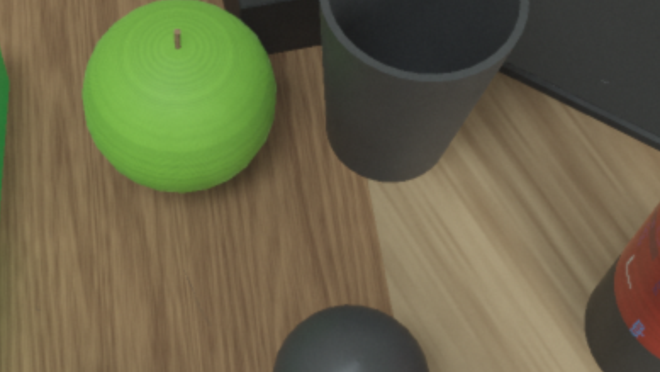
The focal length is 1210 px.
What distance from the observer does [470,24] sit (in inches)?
18.85

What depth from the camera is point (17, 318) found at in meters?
0.47

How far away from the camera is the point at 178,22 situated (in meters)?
0.45

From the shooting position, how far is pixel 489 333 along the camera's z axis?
484mm

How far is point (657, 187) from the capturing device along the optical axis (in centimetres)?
52.1

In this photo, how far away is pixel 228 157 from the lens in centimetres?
45.9

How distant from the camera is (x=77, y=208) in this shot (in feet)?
1.61
